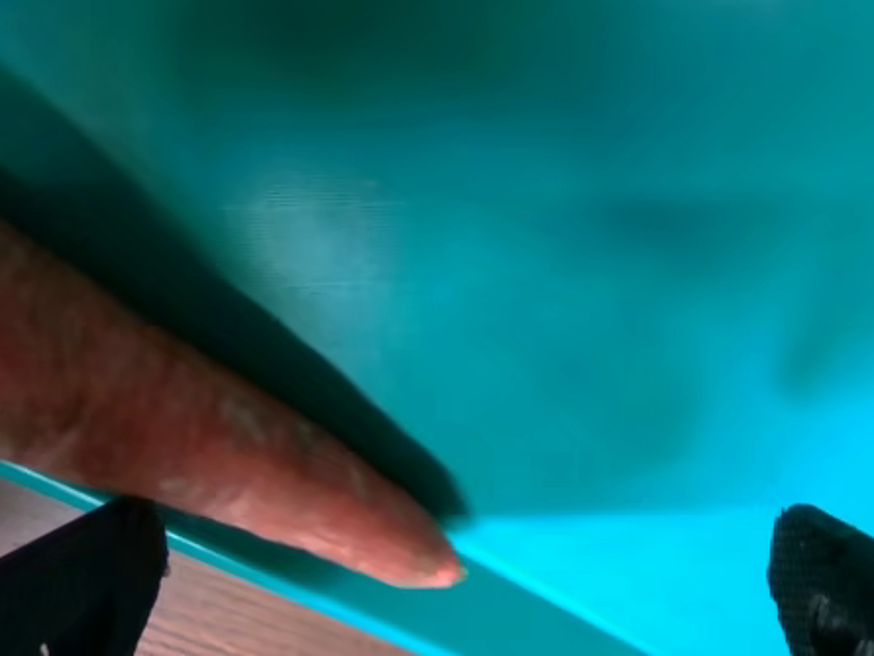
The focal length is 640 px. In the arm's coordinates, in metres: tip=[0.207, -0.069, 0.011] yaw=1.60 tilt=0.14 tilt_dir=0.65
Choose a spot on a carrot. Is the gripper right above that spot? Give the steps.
Carrot: pixel (2, 364)
Spot straight below the gripper: (454, 430)
Gap right in the picture ≈ -0.052 m
Gap up in the picture ≈ 0.036 m
Picture right, in the arm's axes = (cos(yaw), sin(yaw)) = (cos(1.60), sin(1.60)) = (-0.029, 1.000)
Picture up, in the arm's axes = (-sin(yaw), cos(yaw)) = (-1.000, -0.029)
Move = gap right × picture right + gap up × picture up = -0.052 × (-0.029, 1.000) + 0.036 × (-1.000, -0.029) = (-0.034, -0.053) m
Goal = tip + move = (0.207, -0.069) + (-0.034, -0.053) = (0.173, -0.122) m
Length of the move = √((-0.034)² + (-0.053)²) = 0.063 m
Lined up (within 0.02 m)? 0.063 ≥ 0.02, so no
